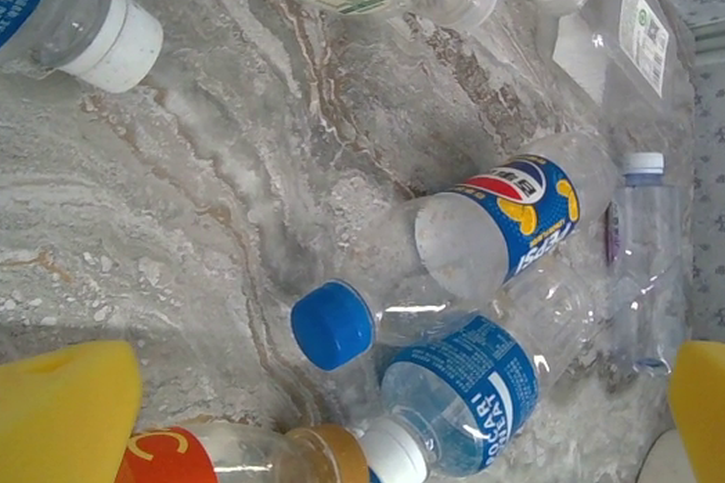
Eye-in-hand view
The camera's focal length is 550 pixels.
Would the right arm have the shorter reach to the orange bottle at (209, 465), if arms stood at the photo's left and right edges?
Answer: No
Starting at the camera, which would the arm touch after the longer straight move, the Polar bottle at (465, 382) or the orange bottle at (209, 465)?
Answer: The Polar bottle
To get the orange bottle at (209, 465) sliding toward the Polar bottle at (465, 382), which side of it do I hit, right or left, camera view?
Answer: Left
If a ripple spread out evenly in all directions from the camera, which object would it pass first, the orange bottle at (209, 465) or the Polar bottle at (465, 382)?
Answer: The orange bottle
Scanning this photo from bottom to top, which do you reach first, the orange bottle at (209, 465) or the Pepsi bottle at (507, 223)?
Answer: The orange bottle
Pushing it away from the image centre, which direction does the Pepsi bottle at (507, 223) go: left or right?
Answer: Right
